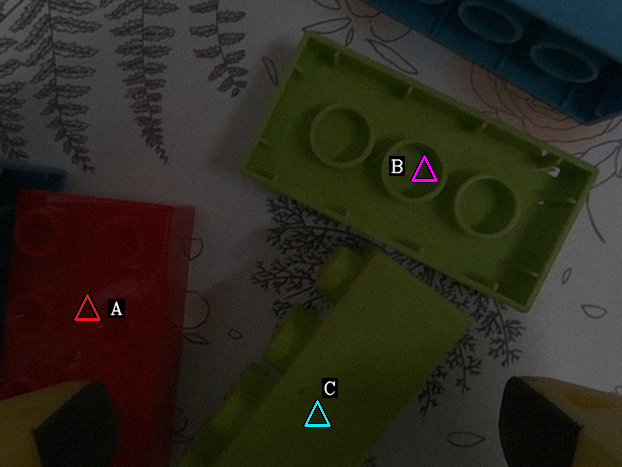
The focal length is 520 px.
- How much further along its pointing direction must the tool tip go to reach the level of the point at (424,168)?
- Still 3.0 cm.
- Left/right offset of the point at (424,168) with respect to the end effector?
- 2.4 cm right or so.
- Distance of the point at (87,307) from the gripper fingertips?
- I estimate 4.5 cm.
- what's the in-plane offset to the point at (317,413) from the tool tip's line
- Shift 0.2 cm right and 0.1 cm down.
